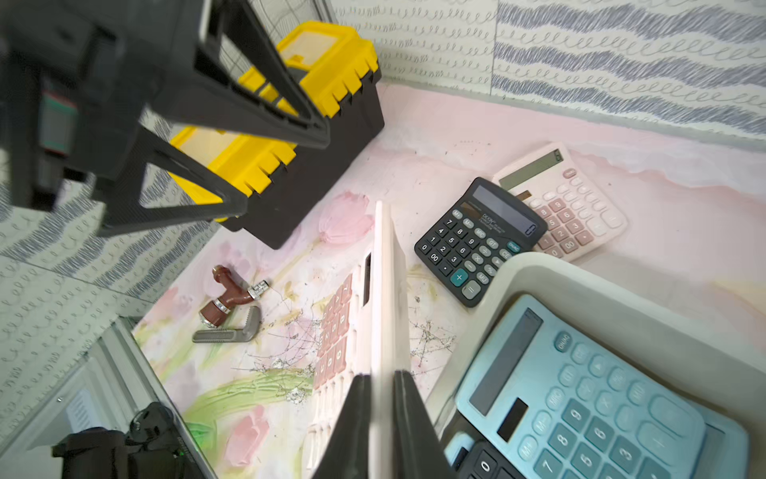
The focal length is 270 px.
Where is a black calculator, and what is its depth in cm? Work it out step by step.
Location: (490, 226)
Edges: (441, 281), (517, 199)
Apparent size = sqrt((517 - 441)^2 + (281 - 199)^2) = 112 px
Actual size ≈ 14.7 cm
Depth = focal length * actual size / apparent size = 270 * 14.7 / 112 = 35.4 cm
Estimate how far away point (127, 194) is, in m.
0.152
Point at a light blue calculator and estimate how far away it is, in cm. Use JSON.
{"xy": [578, 418], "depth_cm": 21.3}
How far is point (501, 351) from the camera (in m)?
0.241
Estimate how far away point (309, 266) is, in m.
0.457
